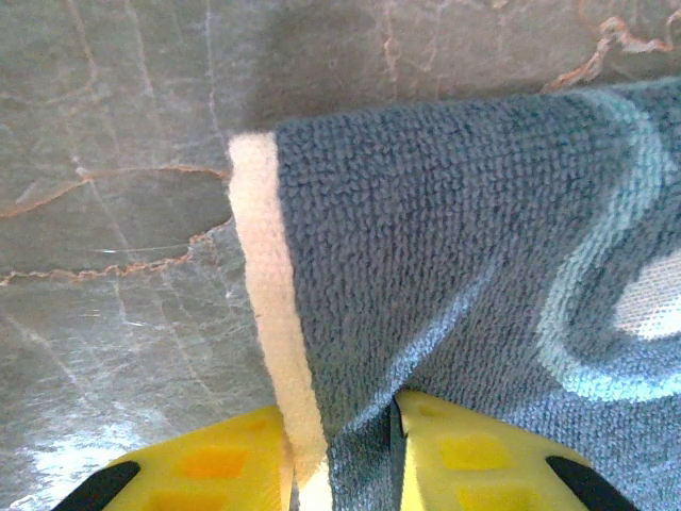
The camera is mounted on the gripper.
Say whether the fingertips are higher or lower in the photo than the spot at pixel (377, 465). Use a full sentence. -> The fingertips are higher in the photo.
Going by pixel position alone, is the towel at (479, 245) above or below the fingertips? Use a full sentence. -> The towel at (479, 245) appears above the fingertips in the picture.
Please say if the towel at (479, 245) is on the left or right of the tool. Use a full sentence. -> The towel at (479, 245) lies to the gripper's right.
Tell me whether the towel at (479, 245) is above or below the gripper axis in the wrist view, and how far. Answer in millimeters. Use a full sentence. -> According to the wrist camera, the towel at (479, 245) sits relative to the claw's center line at 39 millimeters up.
